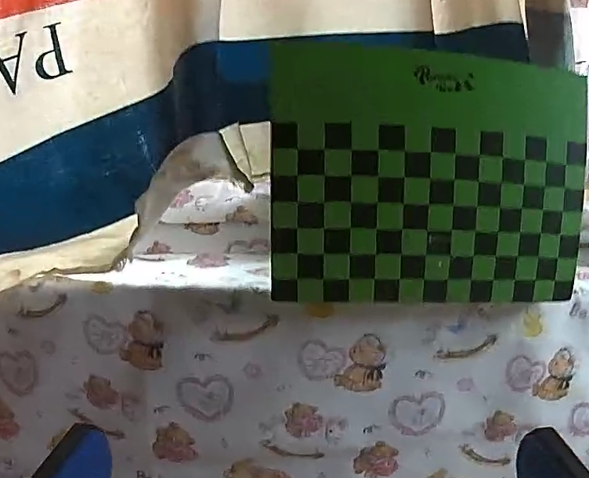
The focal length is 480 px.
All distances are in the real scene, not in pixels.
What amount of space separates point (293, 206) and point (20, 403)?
0.224 m

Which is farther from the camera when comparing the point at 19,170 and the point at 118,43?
the point at 118,43

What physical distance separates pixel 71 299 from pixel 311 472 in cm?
18.5

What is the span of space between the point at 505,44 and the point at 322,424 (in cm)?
29.0

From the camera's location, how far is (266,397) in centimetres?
27.0

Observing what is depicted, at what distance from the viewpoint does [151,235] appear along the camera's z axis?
366 millimetres

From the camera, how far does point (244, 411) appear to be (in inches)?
10.73

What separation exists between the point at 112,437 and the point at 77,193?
0.157m

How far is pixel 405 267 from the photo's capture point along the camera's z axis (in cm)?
23.8

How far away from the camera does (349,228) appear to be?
0.770 feet

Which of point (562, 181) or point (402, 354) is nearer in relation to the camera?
point (562, 181)

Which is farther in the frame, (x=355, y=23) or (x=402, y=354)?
(x=355, y=23)

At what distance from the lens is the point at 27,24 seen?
0.217 m

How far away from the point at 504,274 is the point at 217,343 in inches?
6.46

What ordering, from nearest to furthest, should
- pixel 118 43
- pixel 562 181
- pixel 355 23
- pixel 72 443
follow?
1. pixel 72 443
2. pixel 562 181
3. pixel 118 43
4. pixel 355 23

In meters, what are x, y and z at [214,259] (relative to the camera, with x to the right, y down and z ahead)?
(-0.055, 0.014, 0.328)

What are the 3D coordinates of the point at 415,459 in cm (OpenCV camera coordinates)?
(7.8, 14.1, 27.9)

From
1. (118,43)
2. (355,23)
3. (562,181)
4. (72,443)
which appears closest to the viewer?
(72,443)

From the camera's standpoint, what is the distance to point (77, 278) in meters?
0.275

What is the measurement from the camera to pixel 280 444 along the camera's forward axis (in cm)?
27.5

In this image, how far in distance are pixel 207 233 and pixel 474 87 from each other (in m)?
0.225

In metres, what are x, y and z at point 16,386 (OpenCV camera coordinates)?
(-0.186, 0.093, 0.270)

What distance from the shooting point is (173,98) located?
25.6 cm
